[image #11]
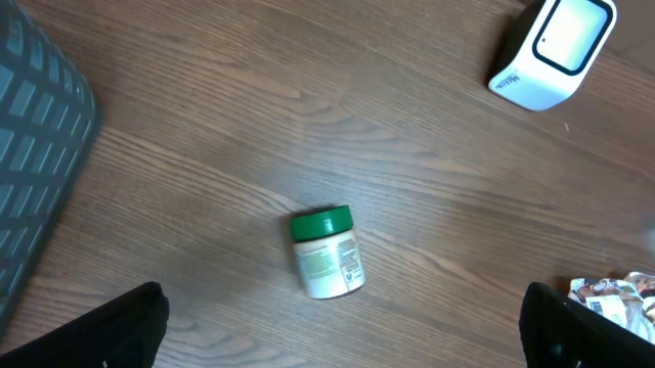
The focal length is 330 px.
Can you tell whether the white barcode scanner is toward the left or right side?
Right.
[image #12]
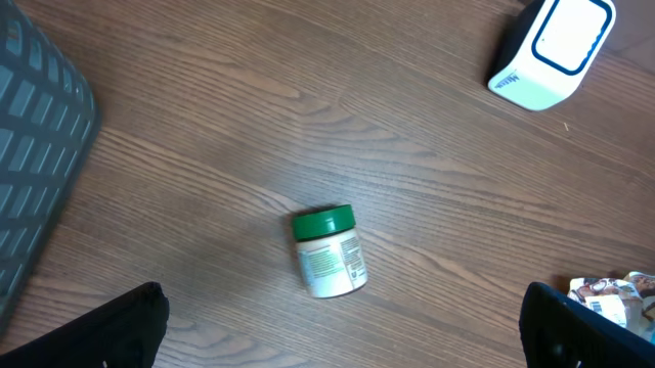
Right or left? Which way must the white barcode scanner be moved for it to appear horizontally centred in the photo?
Left.
